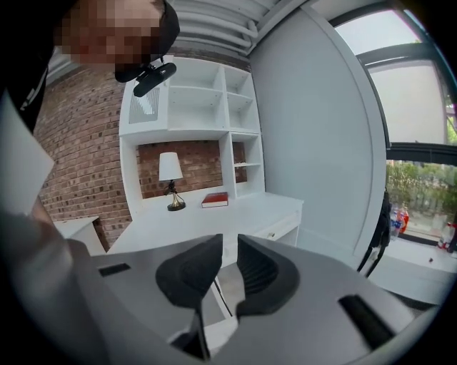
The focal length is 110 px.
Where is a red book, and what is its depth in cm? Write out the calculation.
Pixel: (218, 199)
Opposite edges: (203, 201), (227, 198)
Size in the image = sqrt((227 - 203)^2 + (201 - 198)^2) = 24 px
Real size ≈ 16.7 cm
Depth = focal length * real size / size in the image = 110 * 16.7 / 24 = 76.5 cm
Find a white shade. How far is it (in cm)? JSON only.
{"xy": [168, 167], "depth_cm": 62.0}
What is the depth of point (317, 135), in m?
0.689
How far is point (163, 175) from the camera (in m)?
0.612
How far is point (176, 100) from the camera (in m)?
0.684
